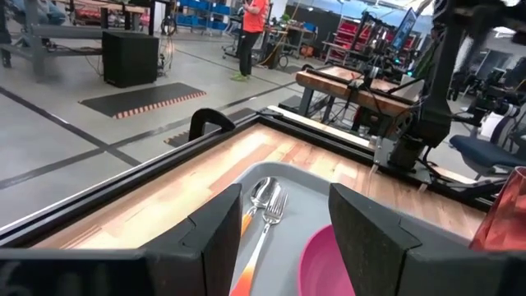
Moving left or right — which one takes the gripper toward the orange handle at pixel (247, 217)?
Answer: left
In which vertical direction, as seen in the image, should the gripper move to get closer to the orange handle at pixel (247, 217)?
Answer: down
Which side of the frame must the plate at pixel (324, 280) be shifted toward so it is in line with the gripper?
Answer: left
